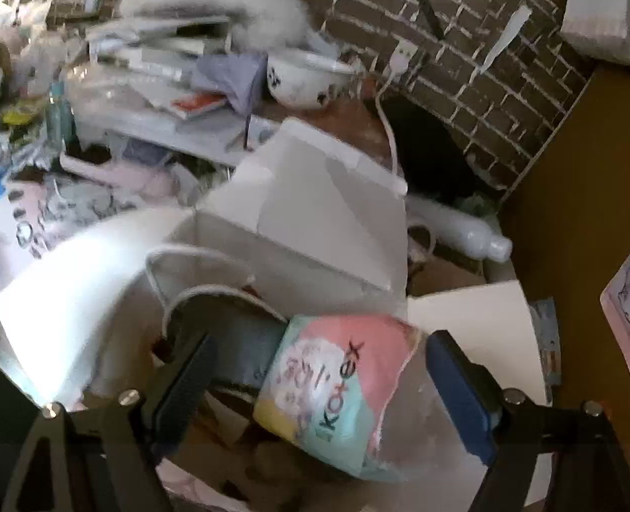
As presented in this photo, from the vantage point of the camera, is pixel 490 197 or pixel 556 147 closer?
pixel 556 147

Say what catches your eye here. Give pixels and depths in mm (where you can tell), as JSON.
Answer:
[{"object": "brick wall", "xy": [473, 61], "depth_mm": 457}, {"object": "white cord", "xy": [182, 248]}, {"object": "white bottle", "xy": [463, 231], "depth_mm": 381}, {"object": "Kotex pack", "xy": [338, 386], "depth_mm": 113}, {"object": "panda bowl", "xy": [306, 78], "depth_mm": 303}]

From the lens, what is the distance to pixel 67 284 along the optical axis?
12.3 cm

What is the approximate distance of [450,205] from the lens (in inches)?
19.48

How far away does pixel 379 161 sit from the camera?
1.001 feet

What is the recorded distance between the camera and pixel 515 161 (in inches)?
21.99

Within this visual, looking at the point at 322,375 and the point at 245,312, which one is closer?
the point at 322,375

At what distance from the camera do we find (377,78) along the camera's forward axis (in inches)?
20.82

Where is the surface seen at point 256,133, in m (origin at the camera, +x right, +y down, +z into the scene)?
(-0.067, -0.138, 0.325)

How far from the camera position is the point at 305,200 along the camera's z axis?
21.1 cm

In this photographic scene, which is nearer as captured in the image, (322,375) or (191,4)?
(322,375)

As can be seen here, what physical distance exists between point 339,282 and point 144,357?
12.8 cm

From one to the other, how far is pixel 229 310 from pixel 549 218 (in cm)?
50.9

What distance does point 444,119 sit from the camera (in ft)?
1.821

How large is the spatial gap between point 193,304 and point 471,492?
166 millimetres

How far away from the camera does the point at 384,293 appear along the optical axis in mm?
187

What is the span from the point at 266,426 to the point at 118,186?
350 mm

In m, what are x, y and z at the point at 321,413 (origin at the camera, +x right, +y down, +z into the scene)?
(0.002, 0.063, 0.110)
